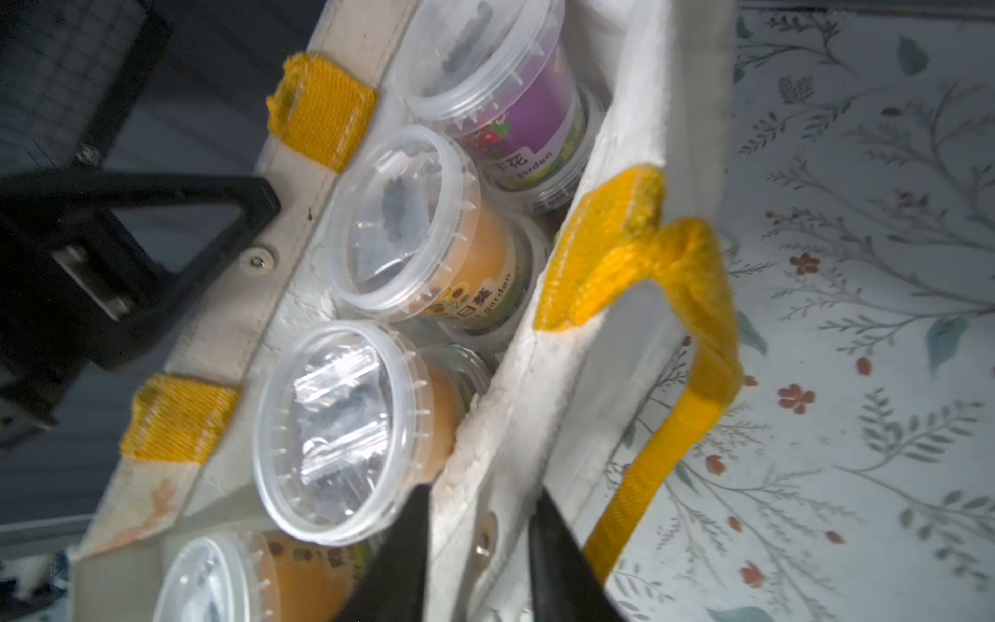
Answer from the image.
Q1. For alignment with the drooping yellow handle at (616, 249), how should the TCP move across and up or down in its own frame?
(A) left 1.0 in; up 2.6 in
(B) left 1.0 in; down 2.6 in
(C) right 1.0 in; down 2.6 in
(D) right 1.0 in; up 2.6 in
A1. (D)

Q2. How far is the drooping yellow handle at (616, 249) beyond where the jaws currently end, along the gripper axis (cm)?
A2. 0.6 cm

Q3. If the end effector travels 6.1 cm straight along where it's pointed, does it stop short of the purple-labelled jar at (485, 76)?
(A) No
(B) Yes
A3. (B)

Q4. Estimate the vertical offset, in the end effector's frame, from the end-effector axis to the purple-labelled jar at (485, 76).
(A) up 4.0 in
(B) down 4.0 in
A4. (A)

